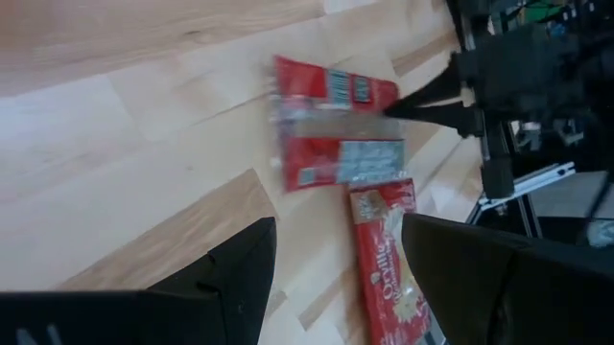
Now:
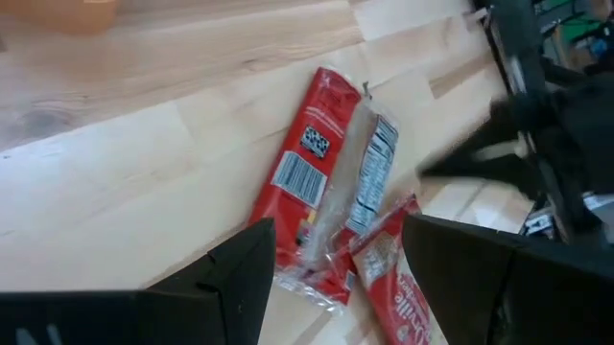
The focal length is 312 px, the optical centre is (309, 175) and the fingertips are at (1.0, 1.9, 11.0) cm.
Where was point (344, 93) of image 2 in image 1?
[308, 77]
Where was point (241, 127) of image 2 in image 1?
[192, 103]
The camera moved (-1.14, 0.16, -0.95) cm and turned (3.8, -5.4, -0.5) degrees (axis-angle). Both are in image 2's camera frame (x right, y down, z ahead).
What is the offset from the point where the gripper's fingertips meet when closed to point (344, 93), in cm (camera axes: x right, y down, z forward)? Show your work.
Same point in image 1: (308, 77)
Lens distortion: small
With the camera's turn undone = (308, 77) rotated by (-3.8, 5.4, 0.5) degrees = (338, 99)
Disparity in x = 338 - 344 = -6 px, too small to triangulate
Depth by eye ≈ 28.6 cm
Right of the camera = (x - centre x) × depth / focal length = (344 - 309) × 28.6 / 312 = 3.2 cm
Down from the camera = (y - centre y) × depth / focal length = (93 - 175) × 28.6 / 312 = -7.5 cm
From the fingertips = (right, down, depth) - fingertips = (3.2, -7.5, 28.6) - (1.0, 1.9, 11.0) = (2.2, -9.4, 17.6) cm
Between the fingers? no
